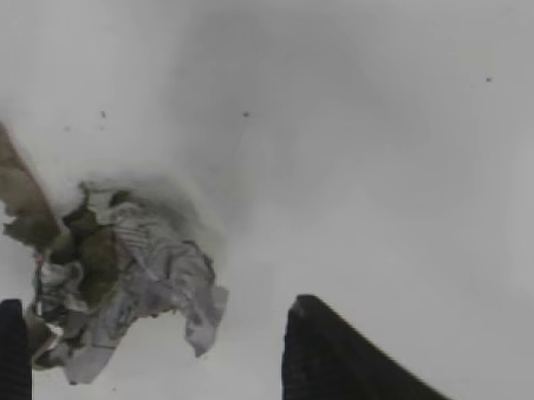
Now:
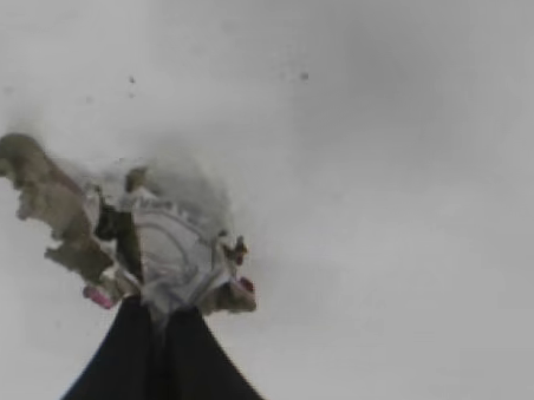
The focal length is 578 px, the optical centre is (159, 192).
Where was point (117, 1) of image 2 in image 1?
[92, 55]
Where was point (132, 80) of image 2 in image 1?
[104, 115]
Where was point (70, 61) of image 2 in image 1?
[51, 102]
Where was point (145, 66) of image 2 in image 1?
[113, 108]
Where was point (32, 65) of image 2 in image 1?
[19, 104]
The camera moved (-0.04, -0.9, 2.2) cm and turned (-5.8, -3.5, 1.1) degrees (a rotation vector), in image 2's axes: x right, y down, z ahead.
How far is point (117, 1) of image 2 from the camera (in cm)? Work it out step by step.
Match in image 1: (92, 55)
Lens distortion: small
Corrected for the turn = (92, 55) rotated by (5.8, 3.5, -1.1) degrees = (123, -7)
Shift in y = -7 - 1 = -8 px, too small to triangulate
Depth by eye ≈ 10.9 cm
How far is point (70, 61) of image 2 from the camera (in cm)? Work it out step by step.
Match in image 1: (51, 102)
Lens distortion: small
Corrected for the turn = (51, 102) rotated by (5.8, 3.5, -1.1) degrees = (83, 44)
Shift in y = 44 - 61 = -17 px
Pixels from centre = 44 - 192 = -148 px
Depth = (focal length * move down - pixels from centre * move ahead) / shift = (578 * (-0.9) - (-148) * 2.2) / (-17) = (-520.2 - (-325.6)) / (-17) = -194.6 / (-17) = 11.4 cm
